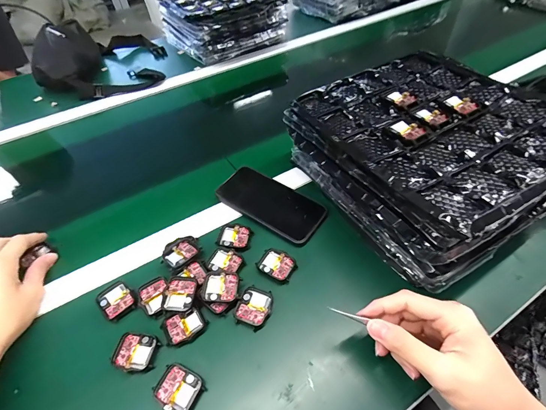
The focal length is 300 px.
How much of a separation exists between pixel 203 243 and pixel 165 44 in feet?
2.502

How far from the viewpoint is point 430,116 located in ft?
1.271

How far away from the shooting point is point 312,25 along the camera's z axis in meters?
1.054

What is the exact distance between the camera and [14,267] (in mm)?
355

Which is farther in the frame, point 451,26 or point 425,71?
point 451,26

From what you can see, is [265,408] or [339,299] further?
[339,299]

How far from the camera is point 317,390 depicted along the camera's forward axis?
30.3 cm

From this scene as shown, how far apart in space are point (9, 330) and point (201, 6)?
776mm

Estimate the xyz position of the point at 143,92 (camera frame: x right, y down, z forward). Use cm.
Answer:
(-31.8, -27.7, 74.2)

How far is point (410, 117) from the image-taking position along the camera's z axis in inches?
15.07

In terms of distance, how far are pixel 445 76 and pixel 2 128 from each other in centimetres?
86.5

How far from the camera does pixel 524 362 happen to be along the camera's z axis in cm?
89.8

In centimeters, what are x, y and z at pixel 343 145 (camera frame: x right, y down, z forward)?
(8.3, -7.0, 35.7)

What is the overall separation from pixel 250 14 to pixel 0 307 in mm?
773

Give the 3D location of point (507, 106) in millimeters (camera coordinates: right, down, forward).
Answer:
(296, -125, 382)

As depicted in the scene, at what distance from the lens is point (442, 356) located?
0.832ft

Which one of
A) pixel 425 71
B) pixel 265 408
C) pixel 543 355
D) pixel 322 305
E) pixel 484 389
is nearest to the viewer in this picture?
pixel 484 389

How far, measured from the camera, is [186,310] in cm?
34.5

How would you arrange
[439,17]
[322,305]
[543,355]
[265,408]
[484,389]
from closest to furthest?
[484,389] < [265,408] < [322,305] < [543,355] < [439,17]

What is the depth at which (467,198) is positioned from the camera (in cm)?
29.2

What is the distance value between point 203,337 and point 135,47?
3.001ft

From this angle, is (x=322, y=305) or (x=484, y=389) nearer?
(x=484, y=389)

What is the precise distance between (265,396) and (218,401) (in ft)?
0.158
